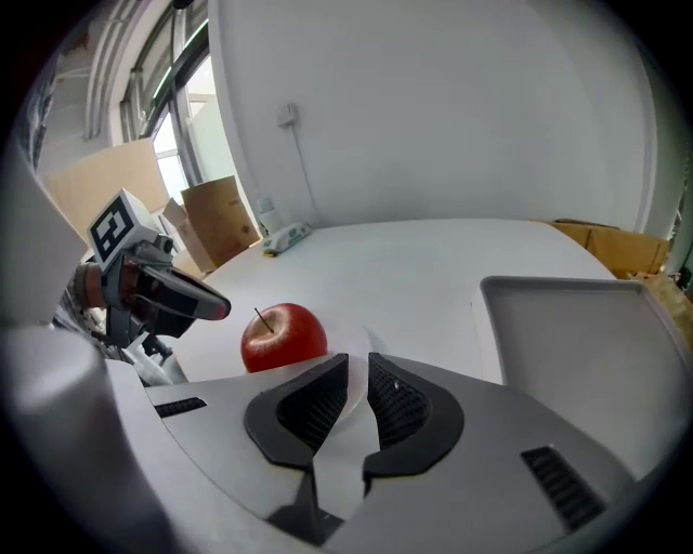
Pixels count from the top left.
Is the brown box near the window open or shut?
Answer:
Open
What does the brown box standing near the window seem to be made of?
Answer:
Cardboard
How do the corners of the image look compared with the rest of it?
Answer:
The corners are dark, with a rounded black border around the view.
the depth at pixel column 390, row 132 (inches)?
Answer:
17.4
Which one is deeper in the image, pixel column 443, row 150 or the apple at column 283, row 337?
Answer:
pixel column 443, row 150
